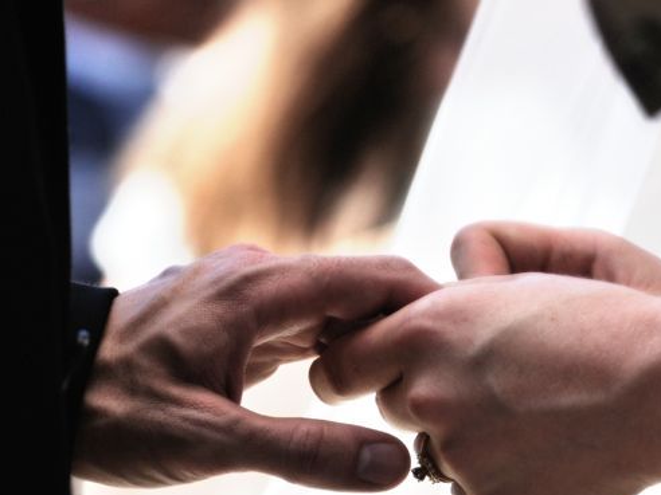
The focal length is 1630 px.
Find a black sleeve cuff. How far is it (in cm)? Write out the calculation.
Pixel: (83, 344)
Edges: (69, 448), (93, 287)
Apparent span = √((93 - 69)² + (448 - 287)²) = 163 px
Real span ≈ 6.0 cm
Distance from the camera = focal length × real span / apparent span = 1630 × 6.0 / 163 = 60.0 cm
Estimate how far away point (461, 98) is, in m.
0.852
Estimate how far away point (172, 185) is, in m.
0.828
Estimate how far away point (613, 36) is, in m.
0.850
